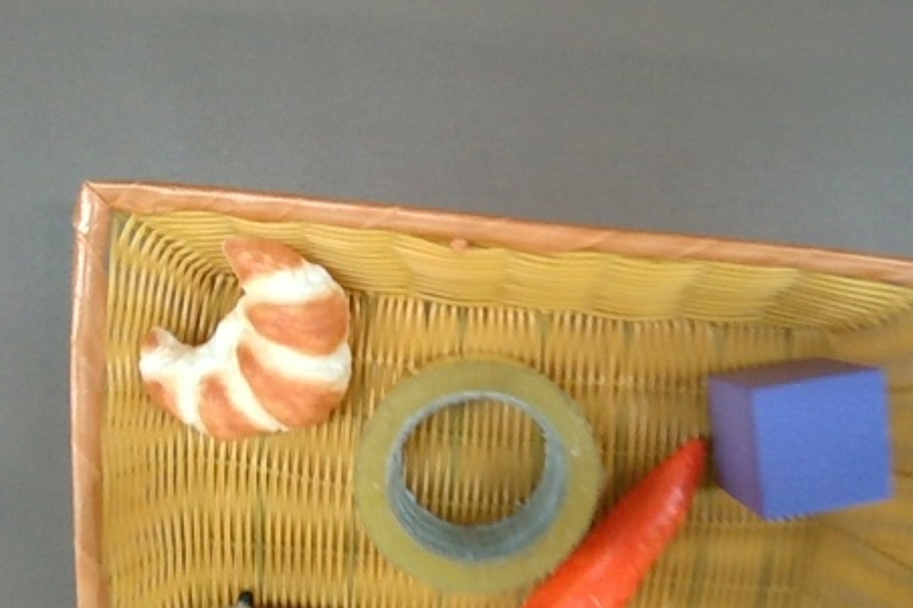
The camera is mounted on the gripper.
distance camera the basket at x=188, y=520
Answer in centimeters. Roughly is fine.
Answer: 40cm
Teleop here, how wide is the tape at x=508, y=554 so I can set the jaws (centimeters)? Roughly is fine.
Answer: 11cm
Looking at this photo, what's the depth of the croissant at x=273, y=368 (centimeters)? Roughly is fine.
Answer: 35cm
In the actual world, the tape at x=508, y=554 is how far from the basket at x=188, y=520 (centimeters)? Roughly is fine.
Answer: 17cm
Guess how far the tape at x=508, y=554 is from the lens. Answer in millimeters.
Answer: 370mm
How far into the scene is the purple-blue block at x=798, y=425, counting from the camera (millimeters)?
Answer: 345mm
